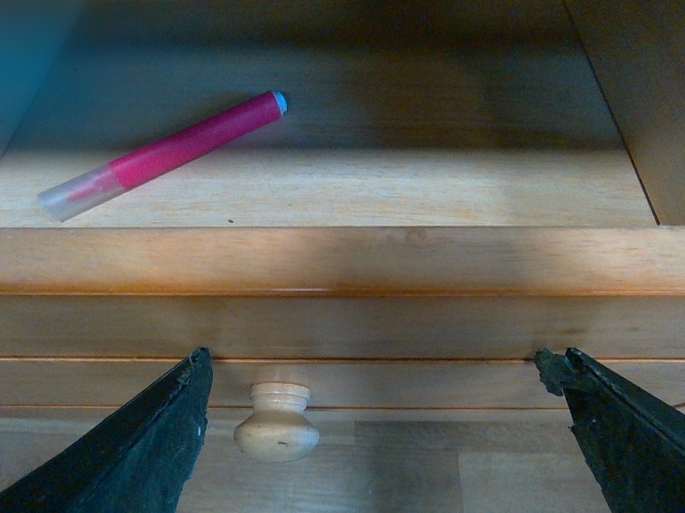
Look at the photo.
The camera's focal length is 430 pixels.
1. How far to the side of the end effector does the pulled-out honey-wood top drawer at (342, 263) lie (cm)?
left by 0.8
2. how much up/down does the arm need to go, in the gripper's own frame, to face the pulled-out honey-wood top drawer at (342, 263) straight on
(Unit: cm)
up by 3.3
